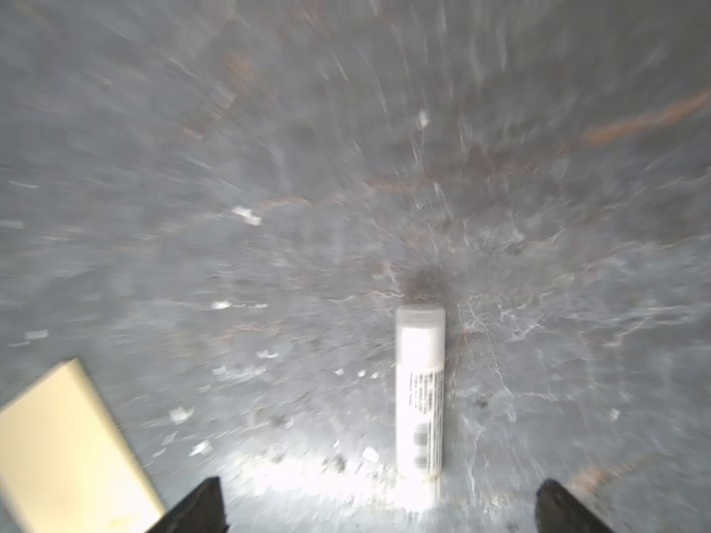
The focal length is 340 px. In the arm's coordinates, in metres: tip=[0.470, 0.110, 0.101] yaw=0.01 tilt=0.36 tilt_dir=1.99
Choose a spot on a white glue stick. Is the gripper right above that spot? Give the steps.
White glue stick: at (419, 397)
Where the gripper would land: (400, 386)
Gap right in the image ~ 0.009 m
Gap up in the image ~ -0.004 m
Image right, in the arm's axes = (cos(yaw), sin(yaw)) = (cos(0.01), sin(0.01)) = (1.000, 0.010)
Image up, in the arm's axes = (-sin(yaw), cos(yaw)) = (-0.010, 1.000)
Move = gap right * image right + gap up * image up = 0.009 * (1.000, 0.010) + (-0.004) * (-0.010, 1.000) = (0.009, -0.004) m
Target = tip + move = (0.470, 0.110) + (0.009, -0.004) = (0.479, 0.106) m
Distance to move = sqrt(0.009**2 + (-0.004)**2) = 0.010 m
Lined up (within 0.02 m)? 0.010 < 0.02, so yes
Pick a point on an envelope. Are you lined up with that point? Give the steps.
Envelope: at (62, 470)
Where the gripper would land: (400, 386)
Gap right in the image ~ -0.238 m
Gap up in the image ~ -0.079 m
Image right, in the arm's axes = (cos(yaw), sin(yaw)) = (cos(0.01), sin(0.01)) = (1.000, 0.010)
Image up, in the arm's axes = (-sin(yaw), cos(yaw)) = (-0.010, 1.000)
Move = gap right * image right + gap up * image up = -0.238 * (1.000, 0.010) + (-0.079) * (-0.010, 1.000) = (-0.237, -0.081) m
Target = tip + move = (0.470, 0.110) + (-0.237, -0.081) = (0.233, 0.029) m
Distance to move = sqrt((-0.237)**2 + (-0.081)**2) = 0.250 m
Lined up (within 0.02 m)? 0.250 >= 0.02, so no
